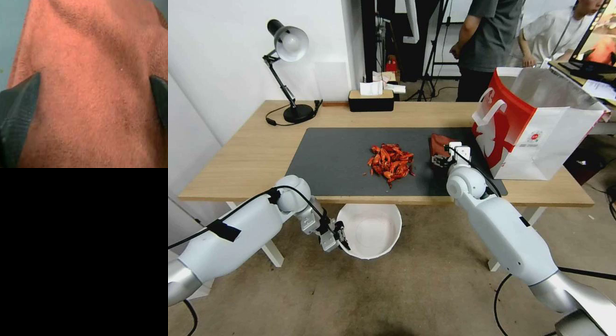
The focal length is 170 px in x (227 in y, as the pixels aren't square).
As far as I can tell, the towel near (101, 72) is 14.0 cm from the camera.
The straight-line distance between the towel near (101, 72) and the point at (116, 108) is 2.6 cm.
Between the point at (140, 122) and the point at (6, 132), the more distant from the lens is the point at (140, 122).
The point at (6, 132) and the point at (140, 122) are 9.0 cm apart.
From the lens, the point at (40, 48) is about 14.6 cm away.
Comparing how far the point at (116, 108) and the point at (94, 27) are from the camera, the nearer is the point at (116, 108).
